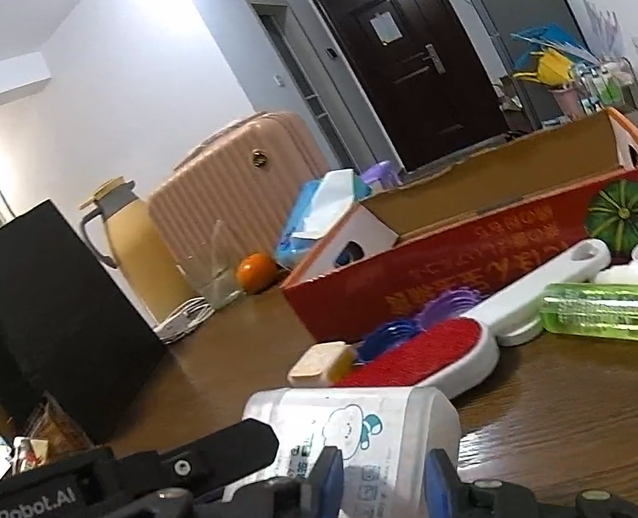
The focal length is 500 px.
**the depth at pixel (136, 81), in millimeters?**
I'd say 3152 mm.

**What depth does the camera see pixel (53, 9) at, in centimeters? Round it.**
290 cm or so.

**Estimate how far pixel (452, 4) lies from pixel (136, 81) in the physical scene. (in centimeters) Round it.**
The distance is about 300 cm.

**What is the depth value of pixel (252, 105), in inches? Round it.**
119 in from the camera.

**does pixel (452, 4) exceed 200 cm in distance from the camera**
yes

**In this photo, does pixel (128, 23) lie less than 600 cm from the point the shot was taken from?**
yes

